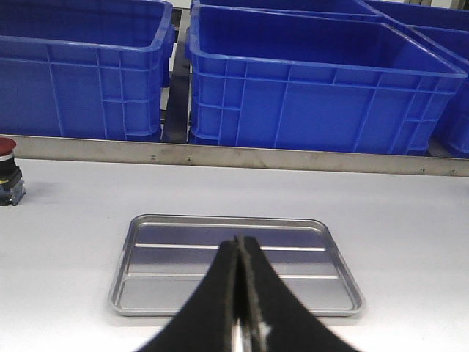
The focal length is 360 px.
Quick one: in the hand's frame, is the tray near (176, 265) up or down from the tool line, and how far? down by 155 mm
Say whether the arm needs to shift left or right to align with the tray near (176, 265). left
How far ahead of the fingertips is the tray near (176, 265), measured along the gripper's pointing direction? roughly 217 mm
